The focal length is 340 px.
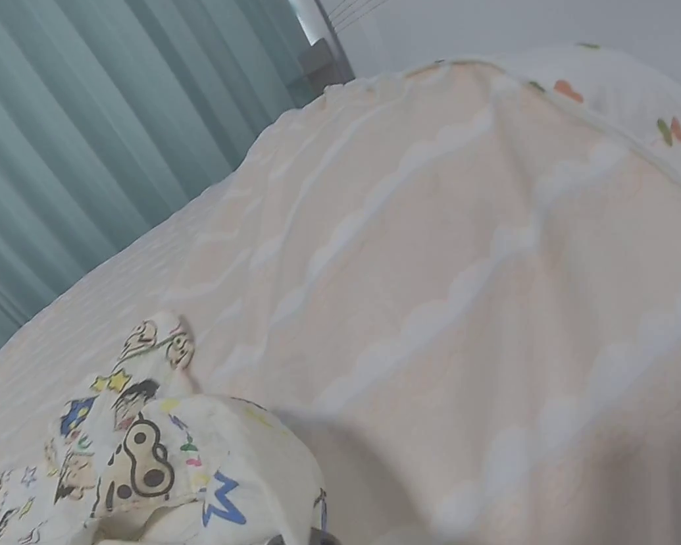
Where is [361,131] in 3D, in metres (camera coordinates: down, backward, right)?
(-0.104, -0.253, 0.017)

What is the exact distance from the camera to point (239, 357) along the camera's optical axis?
22.3 cm

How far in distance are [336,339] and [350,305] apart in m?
0.021

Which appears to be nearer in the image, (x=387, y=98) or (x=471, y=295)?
(x=471, y=295)

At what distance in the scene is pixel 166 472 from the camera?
0.126 m

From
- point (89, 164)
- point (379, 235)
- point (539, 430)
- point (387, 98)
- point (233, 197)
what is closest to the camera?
point (539, 430)

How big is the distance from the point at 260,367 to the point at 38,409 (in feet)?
1.330

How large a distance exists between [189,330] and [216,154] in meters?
1.216

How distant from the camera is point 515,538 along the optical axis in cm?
7.9

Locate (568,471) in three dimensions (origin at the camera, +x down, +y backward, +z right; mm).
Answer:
(59, -88, 77)

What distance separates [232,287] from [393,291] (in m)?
0.190

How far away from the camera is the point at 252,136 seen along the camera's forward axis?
1391 millimetres

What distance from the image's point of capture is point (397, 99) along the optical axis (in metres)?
0.260

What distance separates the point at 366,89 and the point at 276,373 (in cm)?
33.1

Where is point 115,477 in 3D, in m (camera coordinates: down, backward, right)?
(0.095, -0.122, -0.109)

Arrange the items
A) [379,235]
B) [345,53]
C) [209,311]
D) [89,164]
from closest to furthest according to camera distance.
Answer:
[379,235], [209,311], [345,53], [89,164]

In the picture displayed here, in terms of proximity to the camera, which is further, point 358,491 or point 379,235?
point 379,235

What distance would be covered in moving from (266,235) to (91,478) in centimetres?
23.2

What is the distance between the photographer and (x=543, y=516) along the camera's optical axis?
0.081 meters

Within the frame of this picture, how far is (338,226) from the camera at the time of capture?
22.0 centimetres

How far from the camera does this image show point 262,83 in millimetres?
1332

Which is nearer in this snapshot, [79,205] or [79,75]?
[79,75]

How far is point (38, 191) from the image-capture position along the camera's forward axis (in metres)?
1.099
